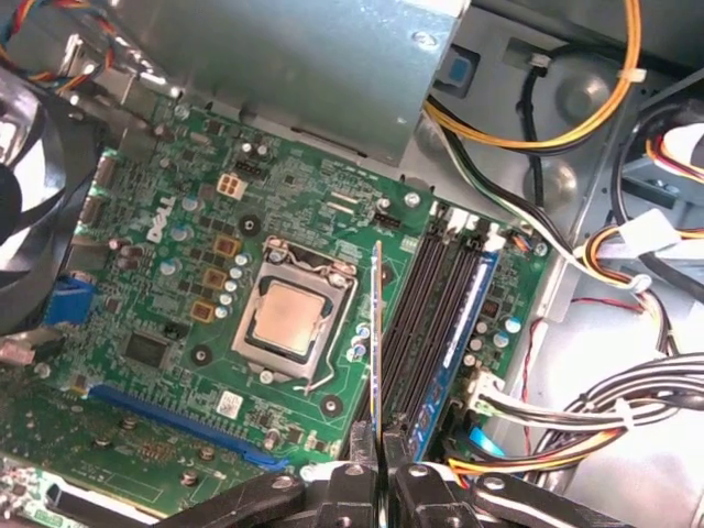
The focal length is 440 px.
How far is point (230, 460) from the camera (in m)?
0.21
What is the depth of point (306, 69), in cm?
15.1
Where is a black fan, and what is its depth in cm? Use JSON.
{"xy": [50, 142], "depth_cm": 16.8}
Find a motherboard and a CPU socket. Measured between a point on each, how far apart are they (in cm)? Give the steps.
Motherboard: pixel (209, 307), depth ≈ 22.8 cm
CPU socket: pixel (304, 288), depth ≈ 22.8 cm
Difference in the image plane ≈ 5.0 cm
Depth difference = 22.8 − 22.8 = 0.0 cm
Distance = √(difference in the image plane² + depth difference²) = √(5.0² + 0.0²) = 5.0 cm
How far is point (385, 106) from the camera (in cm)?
15.7
